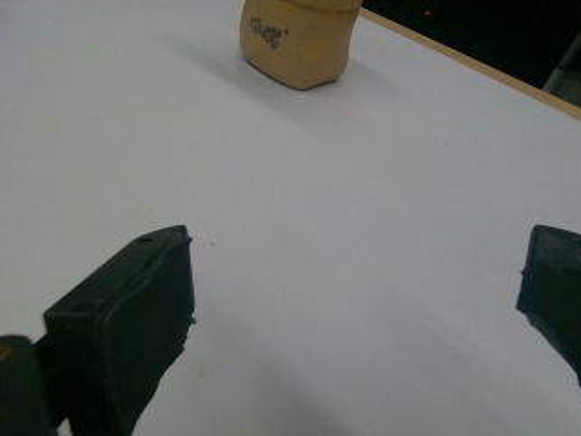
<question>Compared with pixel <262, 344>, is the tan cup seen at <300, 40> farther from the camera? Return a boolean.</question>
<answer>True</answer>
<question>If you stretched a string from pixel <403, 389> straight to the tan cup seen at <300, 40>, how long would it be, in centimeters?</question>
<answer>22.4cm.</answer>
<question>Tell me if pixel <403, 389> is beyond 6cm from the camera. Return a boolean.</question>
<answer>True</answer>
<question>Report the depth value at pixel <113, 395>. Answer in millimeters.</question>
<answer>63mm.</answer>
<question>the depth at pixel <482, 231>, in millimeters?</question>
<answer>208mm.</answer>
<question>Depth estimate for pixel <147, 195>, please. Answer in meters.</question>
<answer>0.193m.</answer>
